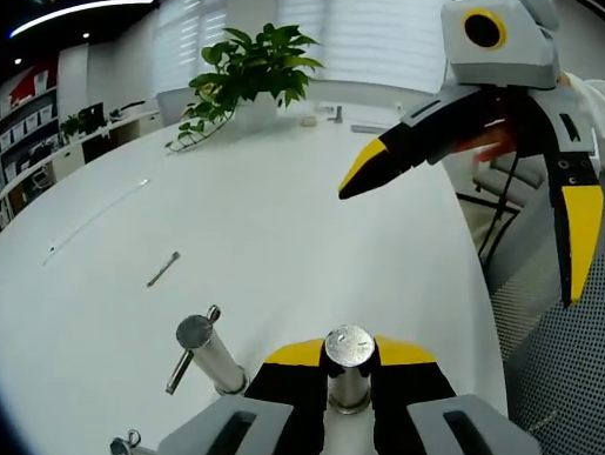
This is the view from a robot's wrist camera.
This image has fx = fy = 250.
Compute the norm of the vector from point (271, 239) to point (343, 136). Give it in cm. Number only.
Answer: 52
Compute the norm of the vector from point (235, 134) to point (259, 144). Give it in cm. Number only.
Answer: 17
Compute the norm of the vector from point (236, 155) to point (314, 167). Give it in cm. Number only.
Answer: 19
What's the range from the camera to point (394, 39)? Give it in cm. Number only.
Answer: 158
